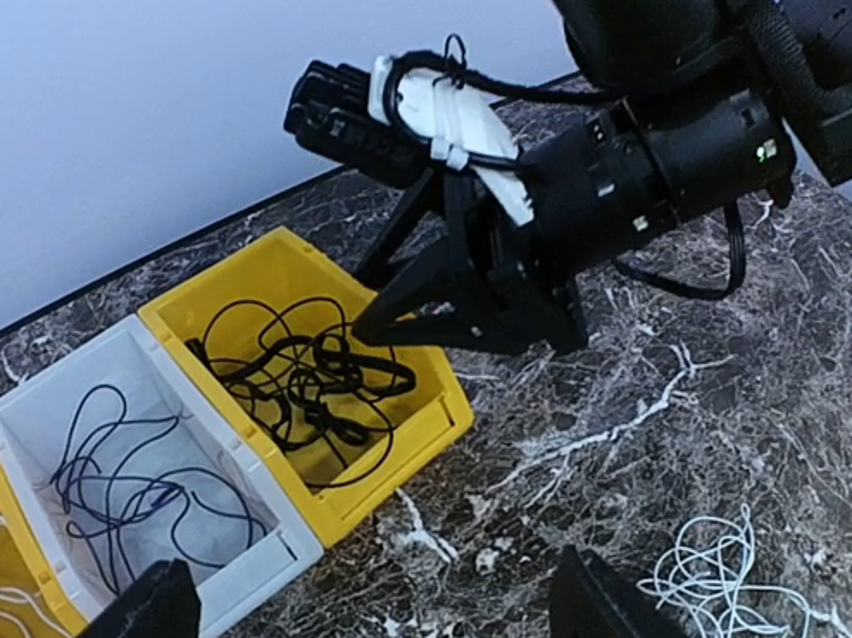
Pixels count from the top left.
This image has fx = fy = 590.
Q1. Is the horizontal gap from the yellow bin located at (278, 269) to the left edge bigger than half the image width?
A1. no

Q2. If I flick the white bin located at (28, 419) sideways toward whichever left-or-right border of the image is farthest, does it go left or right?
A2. right

